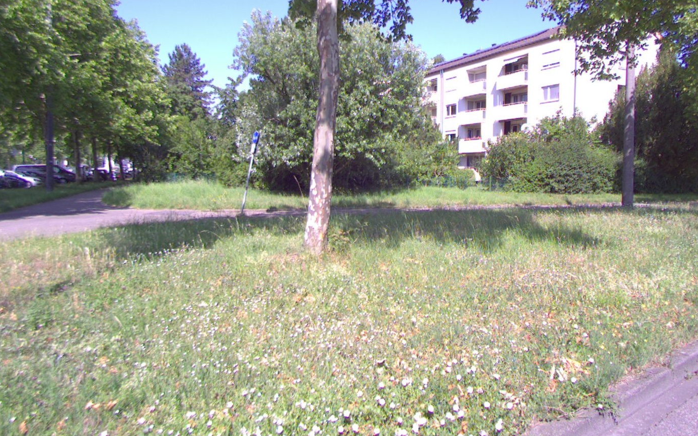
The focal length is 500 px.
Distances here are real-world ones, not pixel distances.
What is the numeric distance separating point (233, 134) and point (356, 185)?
7875 millimetres

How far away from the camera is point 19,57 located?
26320mm

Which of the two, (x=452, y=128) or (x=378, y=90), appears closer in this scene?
(x=378, y=90)

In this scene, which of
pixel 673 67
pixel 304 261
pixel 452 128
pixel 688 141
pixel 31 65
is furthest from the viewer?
pixel 452 128

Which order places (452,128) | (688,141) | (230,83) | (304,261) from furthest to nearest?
(452,128), (688,141), (230,83), (304,261)

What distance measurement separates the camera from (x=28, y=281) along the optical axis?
6255mm

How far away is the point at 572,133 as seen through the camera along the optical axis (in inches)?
1235

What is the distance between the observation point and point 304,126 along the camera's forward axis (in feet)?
80.4

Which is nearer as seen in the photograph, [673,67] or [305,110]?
[305,110]

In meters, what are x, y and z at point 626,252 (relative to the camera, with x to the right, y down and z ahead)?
(4.54, 0.54, 8.06)

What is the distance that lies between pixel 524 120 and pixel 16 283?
44.4m

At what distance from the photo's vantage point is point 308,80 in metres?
23.4

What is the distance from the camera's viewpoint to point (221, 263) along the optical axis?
7283mm

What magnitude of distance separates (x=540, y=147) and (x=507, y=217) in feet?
64.1

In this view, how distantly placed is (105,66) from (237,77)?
10.0 m

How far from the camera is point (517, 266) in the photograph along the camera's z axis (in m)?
7.27

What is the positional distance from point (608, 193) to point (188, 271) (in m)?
30.0

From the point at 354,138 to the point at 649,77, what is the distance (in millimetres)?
25851

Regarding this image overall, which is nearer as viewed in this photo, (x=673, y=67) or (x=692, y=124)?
(x=692, y=124)

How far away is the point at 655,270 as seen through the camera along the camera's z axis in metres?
7.00

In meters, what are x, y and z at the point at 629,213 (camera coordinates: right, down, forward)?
(9.13, -0.14, 15.96)

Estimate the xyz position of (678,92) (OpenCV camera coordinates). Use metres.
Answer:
(24.06, -8.76, 35.15)

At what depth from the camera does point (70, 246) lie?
8623mm
